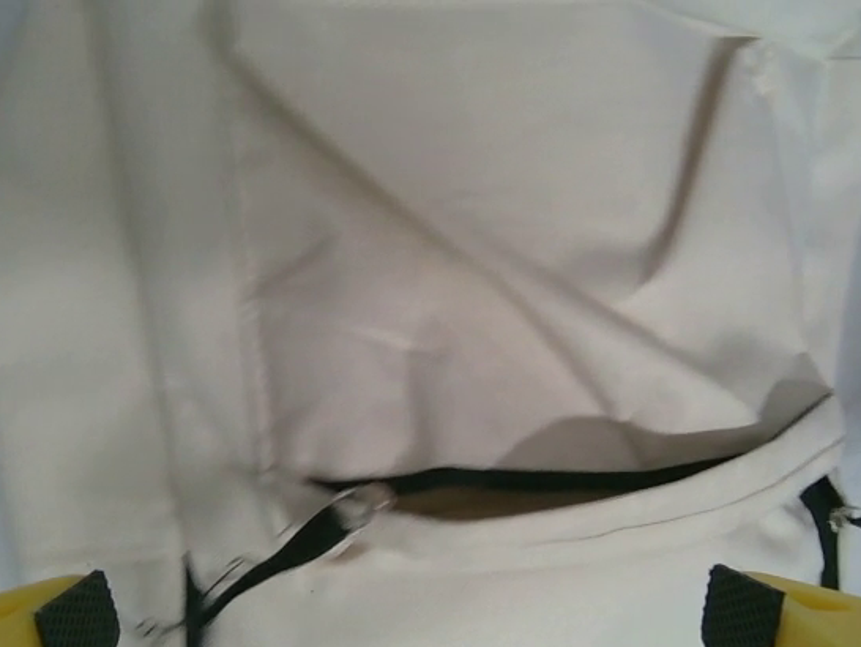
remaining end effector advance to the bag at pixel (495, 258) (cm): 11.7
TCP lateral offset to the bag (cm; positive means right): 2.8
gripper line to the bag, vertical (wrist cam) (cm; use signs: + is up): 2.2
